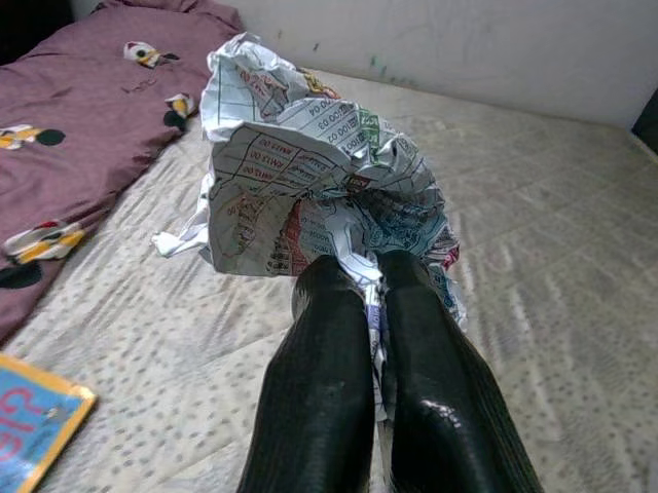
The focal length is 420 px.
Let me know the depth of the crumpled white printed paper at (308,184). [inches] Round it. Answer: The depth is 4 in.
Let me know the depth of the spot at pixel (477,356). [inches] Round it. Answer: The depth is 3 in.
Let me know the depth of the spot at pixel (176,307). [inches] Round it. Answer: The depth is 21 in.
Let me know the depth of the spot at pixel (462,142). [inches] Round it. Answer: The depth is 41 in.
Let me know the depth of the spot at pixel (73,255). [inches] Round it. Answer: The depth is 22 in.
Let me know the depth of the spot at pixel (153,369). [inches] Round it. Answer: The depth is 18 in.
